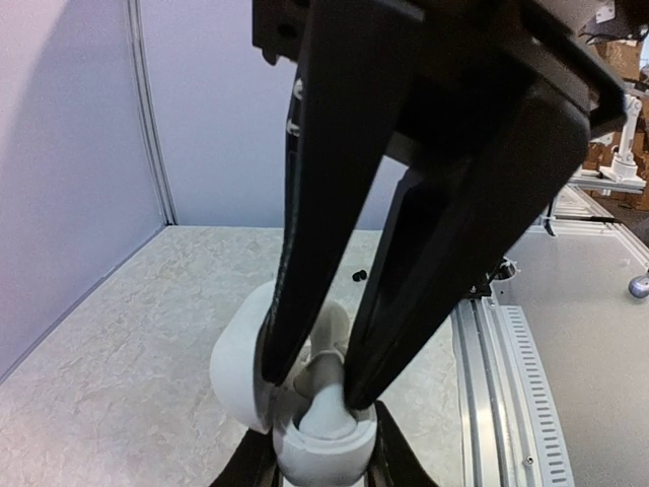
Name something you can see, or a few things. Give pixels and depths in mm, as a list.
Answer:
- open white charging case [322,449]: 61 mm
- white earbud [332,376]: 76 mm

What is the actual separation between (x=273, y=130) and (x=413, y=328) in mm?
787

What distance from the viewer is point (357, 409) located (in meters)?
0.070

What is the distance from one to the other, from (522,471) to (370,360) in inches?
14.24

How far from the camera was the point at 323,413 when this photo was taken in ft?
0.222

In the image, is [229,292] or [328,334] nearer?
[328,334]

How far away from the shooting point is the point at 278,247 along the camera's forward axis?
75.0 cm

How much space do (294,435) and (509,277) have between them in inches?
24.60

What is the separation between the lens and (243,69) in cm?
73.0

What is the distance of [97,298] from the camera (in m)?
0.602

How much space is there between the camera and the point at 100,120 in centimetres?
66.6

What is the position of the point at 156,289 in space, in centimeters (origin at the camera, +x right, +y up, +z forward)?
(-32.9, -10.2, 62.8)

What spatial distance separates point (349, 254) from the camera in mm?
699

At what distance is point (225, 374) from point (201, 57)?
86.0 centimetres

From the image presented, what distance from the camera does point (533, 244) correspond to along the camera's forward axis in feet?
2.202

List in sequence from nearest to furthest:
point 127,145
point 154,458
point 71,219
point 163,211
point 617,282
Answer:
1. point 154,458
2. point 617,282
3. point 71,219
4. point 127,145
5. point 163,211

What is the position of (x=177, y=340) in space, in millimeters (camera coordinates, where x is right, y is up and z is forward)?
(-228, -161, 499)

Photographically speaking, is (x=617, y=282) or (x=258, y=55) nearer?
(x=617, y=282)
